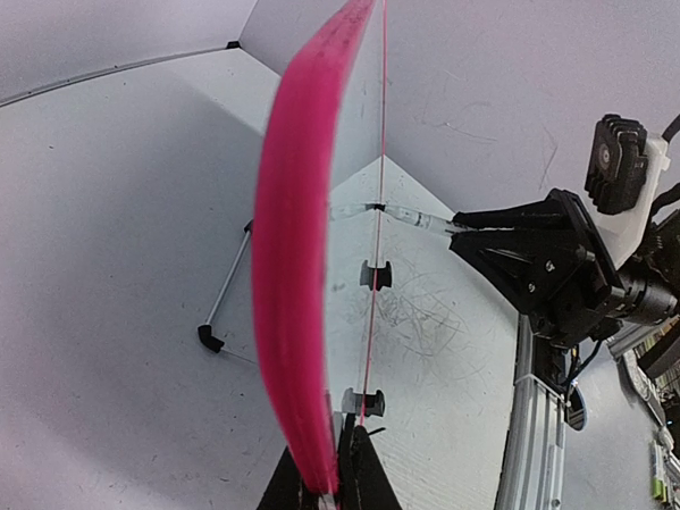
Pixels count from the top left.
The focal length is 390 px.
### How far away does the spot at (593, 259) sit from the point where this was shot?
The depth is 20.5 centimeters.

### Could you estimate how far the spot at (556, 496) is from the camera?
Close to 36.1 centimeters.

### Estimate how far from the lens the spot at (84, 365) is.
About 22.8 centimeters.

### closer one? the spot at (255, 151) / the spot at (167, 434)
The spot at (167, 434) is nearer the lens.

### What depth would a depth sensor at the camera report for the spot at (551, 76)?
Its depth is about 52.8 centimeters.

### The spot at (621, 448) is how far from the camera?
52.0 centimeters, roughly.

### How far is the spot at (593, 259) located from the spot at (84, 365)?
approx 34.9 centimeters

